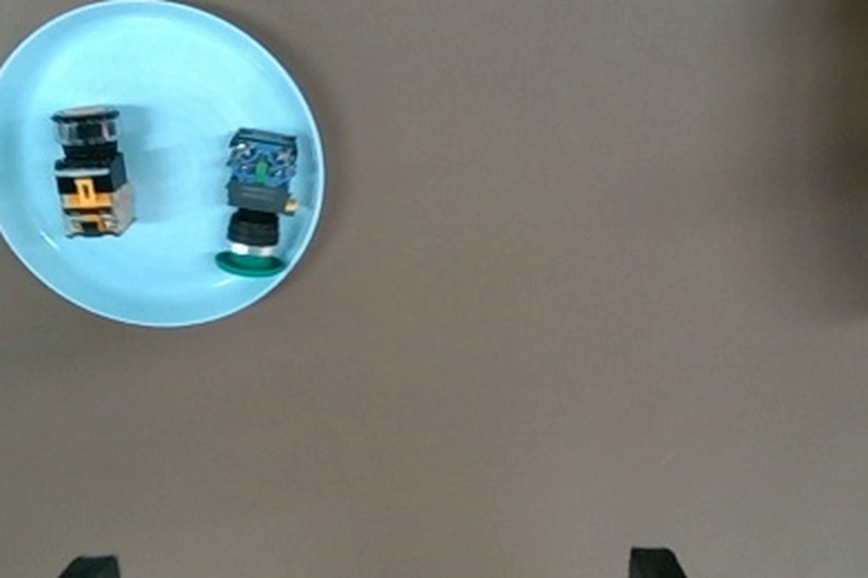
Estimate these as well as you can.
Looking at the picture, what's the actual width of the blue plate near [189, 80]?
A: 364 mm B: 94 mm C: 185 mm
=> C: 185 mm
